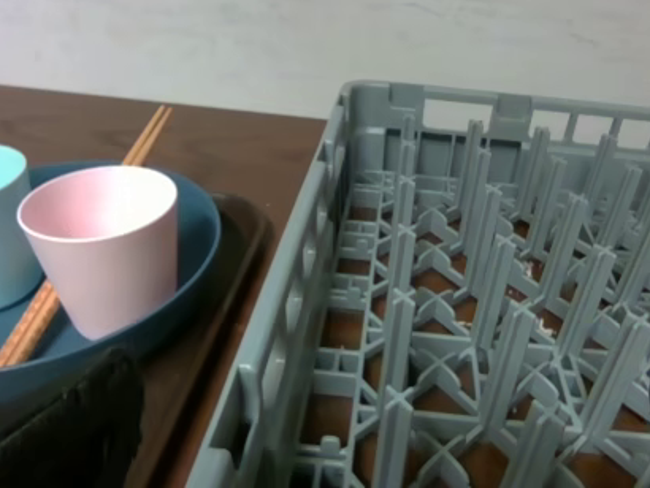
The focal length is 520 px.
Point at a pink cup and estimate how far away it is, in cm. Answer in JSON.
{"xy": [99, 217], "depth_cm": 30.6}
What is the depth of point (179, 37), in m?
0.59
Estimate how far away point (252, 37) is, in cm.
58.1
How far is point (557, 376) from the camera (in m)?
0.29
